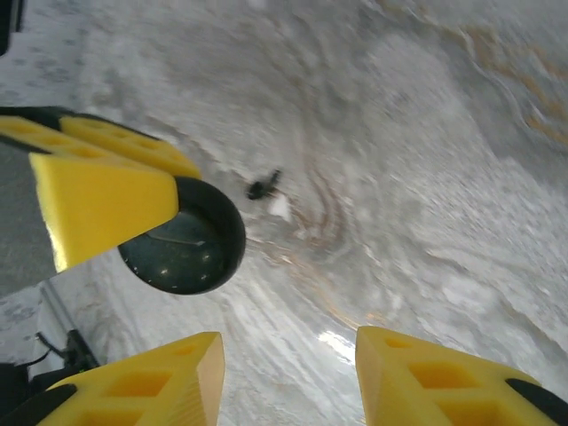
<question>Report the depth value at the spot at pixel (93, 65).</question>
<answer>551 mm</answer>
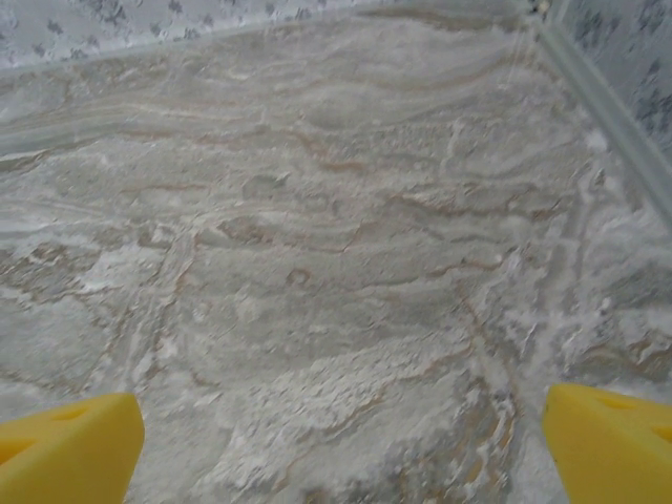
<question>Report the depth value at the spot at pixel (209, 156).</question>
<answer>311 mm</answer>
